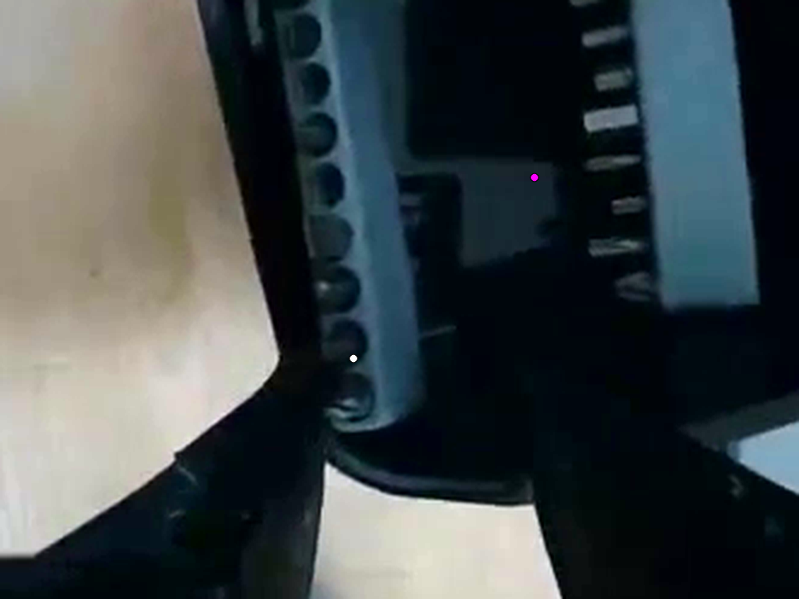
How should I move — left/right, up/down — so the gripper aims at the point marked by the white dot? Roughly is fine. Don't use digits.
nine millimetres to the left, three millimetres up
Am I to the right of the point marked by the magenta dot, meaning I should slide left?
no
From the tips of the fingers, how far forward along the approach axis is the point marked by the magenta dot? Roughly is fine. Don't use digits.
forty-one millimetres
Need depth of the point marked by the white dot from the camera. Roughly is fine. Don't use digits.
one hundred eleven millimetres
